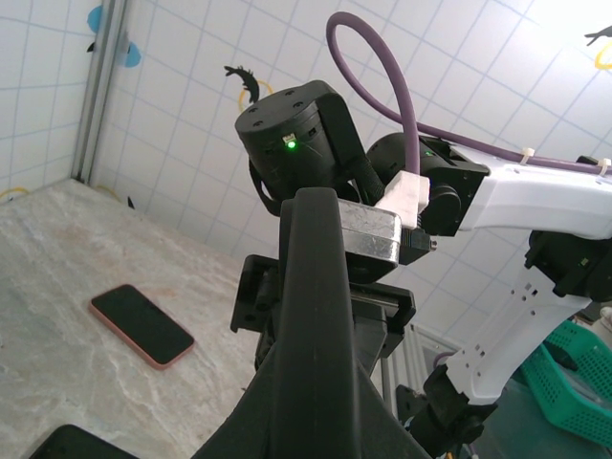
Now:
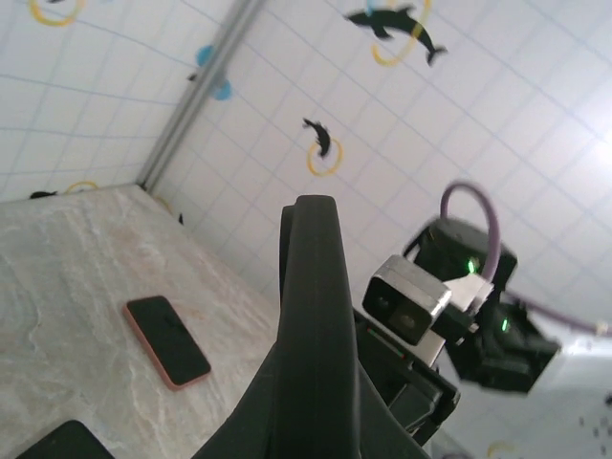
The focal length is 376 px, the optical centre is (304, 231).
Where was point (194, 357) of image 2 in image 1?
[175, 333]
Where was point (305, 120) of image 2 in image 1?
[226, 68]
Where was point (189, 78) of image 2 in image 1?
[88, 49]
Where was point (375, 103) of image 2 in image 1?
[293, 32]
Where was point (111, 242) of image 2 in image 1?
[58, 244]
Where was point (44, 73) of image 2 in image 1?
out of view
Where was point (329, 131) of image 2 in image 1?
[254, 74]
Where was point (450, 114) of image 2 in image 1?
[372, 26]
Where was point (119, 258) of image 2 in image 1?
[71, 259]
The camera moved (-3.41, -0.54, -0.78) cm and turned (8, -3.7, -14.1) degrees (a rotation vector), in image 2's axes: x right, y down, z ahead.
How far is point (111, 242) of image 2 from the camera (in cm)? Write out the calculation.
Match in image 1: (58, 244)
Lens distortion: small
Without the rotation = (58, 244) rotated by (-8, 3.7, 14.1) degrees = (88, 239)
Parallax in x = 88 − 111 = -23 px
Pixels from centre = 88 − 304 = -216 px
Depth = (focal length × move right − pixels from centre × move ahead) ÷ parallax = (376 × (-3.41) − (-216) × (-0.78)) ÷ (-23) = (-1282.16 − 168.48) ÷ (-23) = -1450.64 ÷ (-23) = 63.1 cm
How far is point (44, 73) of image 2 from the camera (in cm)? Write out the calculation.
Match in image 1: out of view, so can't triangulate
Estimated depth ≈ 48.3 cm
